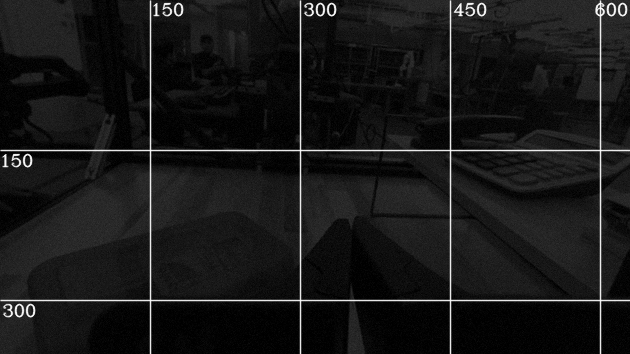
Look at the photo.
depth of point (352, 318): 33.1cm
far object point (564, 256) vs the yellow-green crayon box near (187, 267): the yellow-green crayon box near (187, 267)
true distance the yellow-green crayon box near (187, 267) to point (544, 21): 568.1cm
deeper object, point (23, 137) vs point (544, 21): point (544, 21)
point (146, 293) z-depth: 26.8cm
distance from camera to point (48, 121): 320.4cm
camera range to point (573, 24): 427.4cm
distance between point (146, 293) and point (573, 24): 581.3cm
